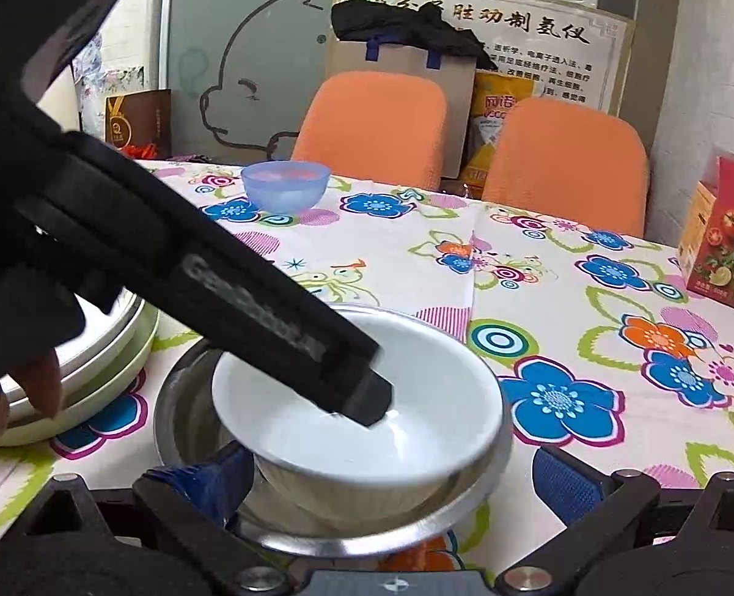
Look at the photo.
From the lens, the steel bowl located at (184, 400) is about 17.8 cm away.
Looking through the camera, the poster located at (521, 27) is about 120.3 cm away.
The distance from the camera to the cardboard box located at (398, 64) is 120.5 cm.
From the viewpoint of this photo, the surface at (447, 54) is 116.6 cm away.
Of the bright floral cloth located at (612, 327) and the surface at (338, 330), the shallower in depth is the surface at (338, 330).
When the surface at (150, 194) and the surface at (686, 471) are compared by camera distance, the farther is the surface at (686, 471).
